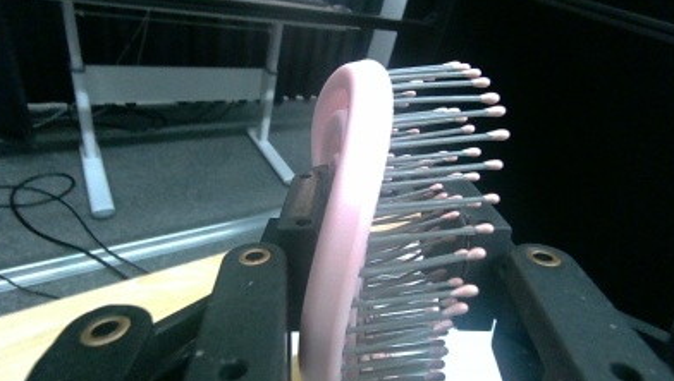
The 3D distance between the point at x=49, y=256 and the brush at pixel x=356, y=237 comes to 139.0 cm.
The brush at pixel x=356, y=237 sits 6.6 cm from the camera.
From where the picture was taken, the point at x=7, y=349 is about 35.1 cm away.
